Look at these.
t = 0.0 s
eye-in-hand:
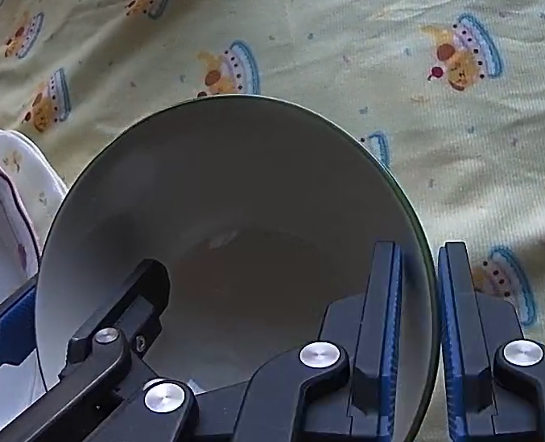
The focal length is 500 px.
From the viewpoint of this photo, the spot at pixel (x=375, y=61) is 22.4 centimetres away.
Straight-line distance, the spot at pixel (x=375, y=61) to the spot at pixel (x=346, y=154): 11.3 centimetres.
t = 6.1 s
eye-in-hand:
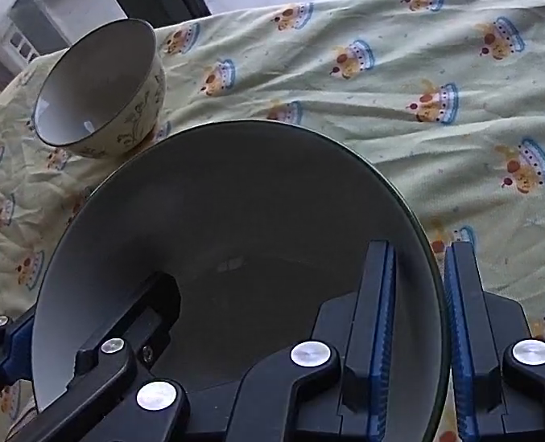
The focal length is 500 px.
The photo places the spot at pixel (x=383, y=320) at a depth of 9.4 centimetres.
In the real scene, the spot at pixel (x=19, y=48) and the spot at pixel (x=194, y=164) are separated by 161.0 centimetres, point to point.
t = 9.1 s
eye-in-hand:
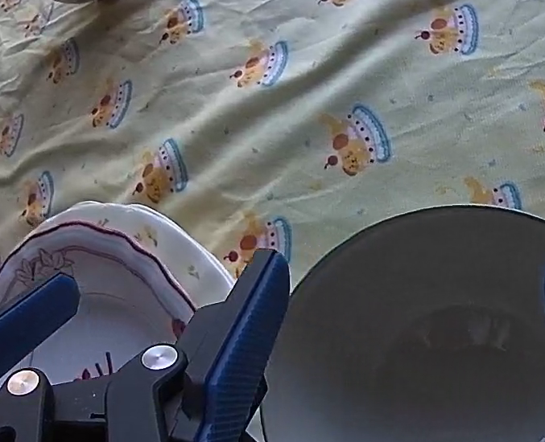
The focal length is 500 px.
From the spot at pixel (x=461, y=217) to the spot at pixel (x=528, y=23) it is 17.1 centimetres.
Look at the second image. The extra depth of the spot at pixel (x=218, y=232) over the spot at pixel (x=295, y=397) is 9.2 centimetres.
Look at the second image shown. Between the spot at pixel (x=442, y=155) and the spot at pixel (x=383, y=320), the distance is 24.4 centimetres.
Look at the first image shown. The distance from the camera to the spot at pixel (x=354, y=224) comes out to 13.8 centimetres.
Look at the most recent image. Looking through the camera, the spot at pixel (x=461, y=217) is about 14.8 centimetres away.
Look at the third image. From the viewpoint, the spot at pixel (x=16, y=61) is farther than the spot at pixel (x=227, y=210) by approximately 12.4 centimetres.
